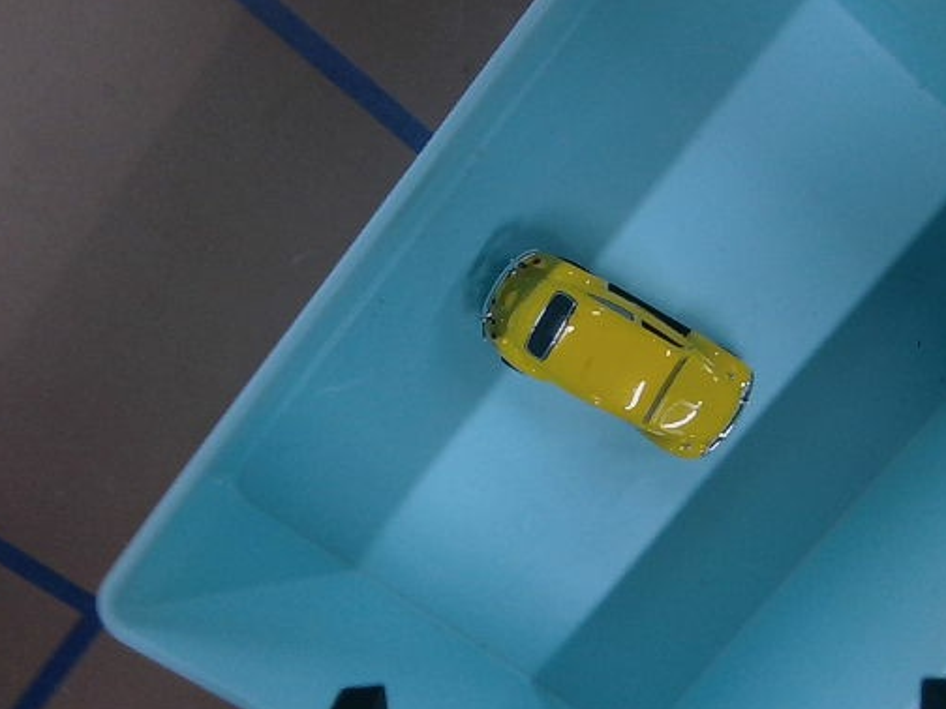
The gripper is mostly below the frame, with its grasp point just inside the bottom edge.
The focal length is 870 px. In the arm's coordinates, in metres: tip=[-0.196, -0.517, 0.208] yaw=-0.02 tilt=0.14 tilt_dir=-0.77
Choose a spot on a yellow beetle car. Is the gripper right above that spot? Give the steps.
Yellow beetle car: at (562, 325)
Going straight down, the gripper lands at: (560, 422)
Offset right in the picture: about -0.001 m
Offset up in the picture: about 0.047 m
Picture right, in the arm's axes = (cos(yaw), sin(yaw)) = (cos(-0.02), sin(-0.02)) = (1.000, -0.020)
Picture up, in the arm's axes = (-sin(yaw), cos(yaw)) = (0.020, 1.000)
Move = offset right * picture right + offset up * picture up = -0.001 * (1.000, -0.020) + 0.047 * (0.020, 1.000) = (0.000, 0.047) m
New position = tip + move = (-0.196, -0.517) + (0.000, 0.047) = (-0.196, -0.470) m
Distance to move = sqrt(0.000^2 + 0.047^2) = 0.047 m
Lined up (within 0.02 m)? 0.047 >= 0.02, so no
